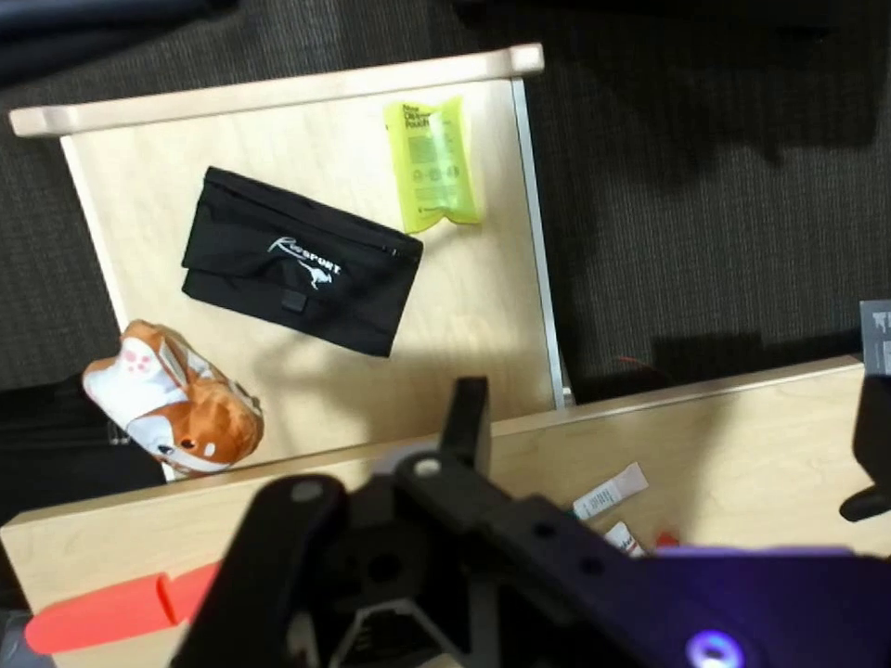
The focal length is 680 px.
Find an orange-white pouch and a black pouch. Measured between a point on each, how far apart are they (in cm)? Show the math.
Orange-white pouch: at (179, 399), depth ≈ 52.4 cm
Black pouch: at (299, 260), depth ≈ 52.7 cm
Offset across the image ≈ 14.1 cm
Depth offset = 52.7 - 52.4 = 0.3 cm
Total distance = √(offset across the image² + depth offset²) = √(14.1² + 0.3²) = 14.1 cm
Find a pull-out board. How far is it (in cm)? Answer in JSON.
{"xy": [482, 315], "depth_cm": 56.7}
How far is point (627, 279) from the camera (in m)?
1.243
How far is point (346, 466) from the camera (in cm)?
54.3
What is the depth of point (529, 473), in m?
0.528
